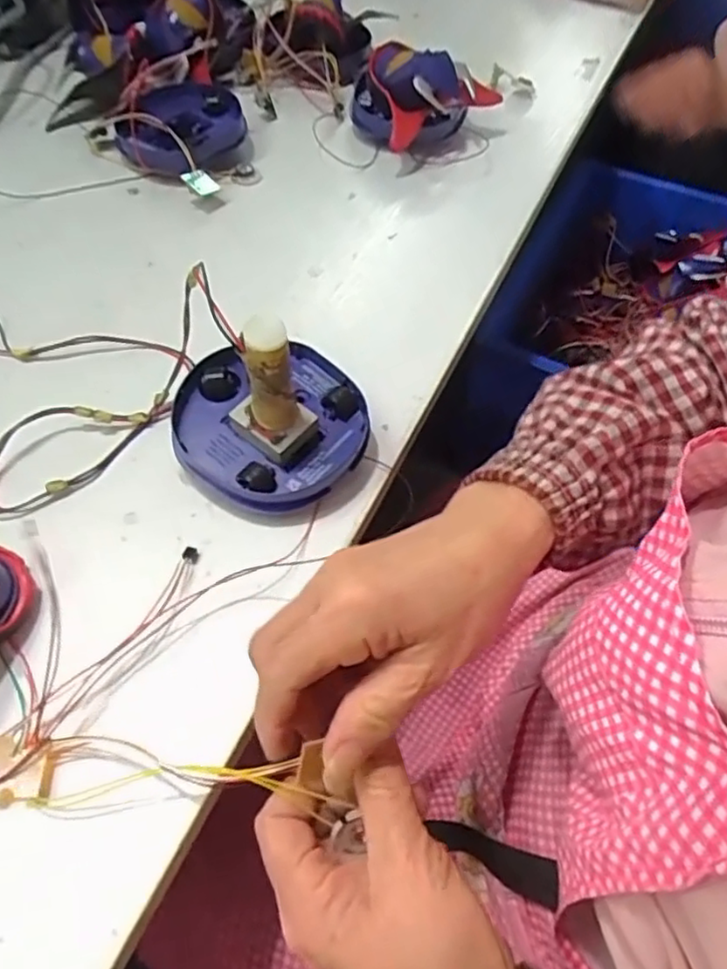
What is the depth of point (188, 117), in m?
0.56
